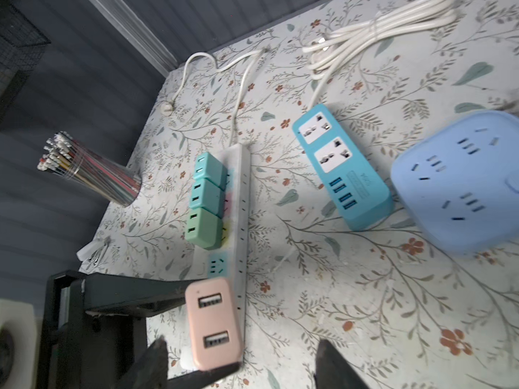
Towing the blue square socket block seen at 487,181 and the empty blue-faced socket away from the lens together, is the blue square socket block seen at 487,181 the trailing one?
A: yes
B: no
A
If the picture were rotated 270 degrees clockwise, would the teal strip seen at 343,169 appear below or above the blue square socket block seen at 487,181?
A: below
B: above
A
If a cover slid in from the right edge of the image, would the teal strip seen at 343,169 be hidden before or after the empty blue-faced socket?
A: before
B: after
A
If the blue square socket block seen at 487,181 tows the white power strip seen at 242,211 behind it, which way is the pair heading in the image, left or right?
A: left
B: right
B
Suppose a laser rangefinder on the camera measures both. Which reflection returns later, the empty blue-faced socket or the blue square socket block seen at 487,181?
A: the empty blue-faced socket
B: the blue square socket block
A
